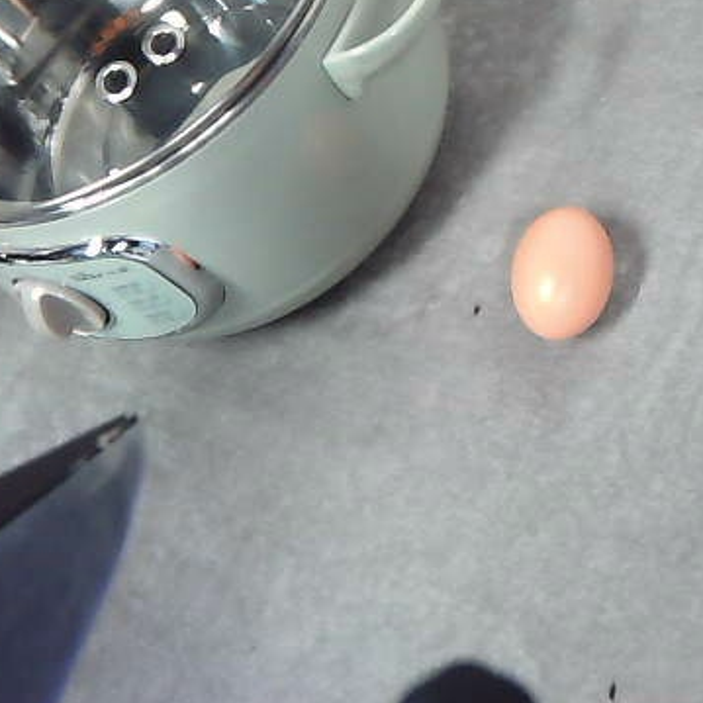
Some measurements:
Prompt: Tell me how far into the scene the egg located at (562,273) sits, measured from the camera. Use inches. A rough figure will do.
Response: roughly 14 in

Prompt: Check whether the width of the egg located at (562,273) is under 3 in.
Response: yes

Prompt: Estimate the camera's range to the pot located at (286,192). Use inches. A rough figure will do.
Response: roughly 14 in

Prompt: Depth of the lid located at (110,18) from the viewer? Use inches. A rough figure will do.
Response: roughly 18 in

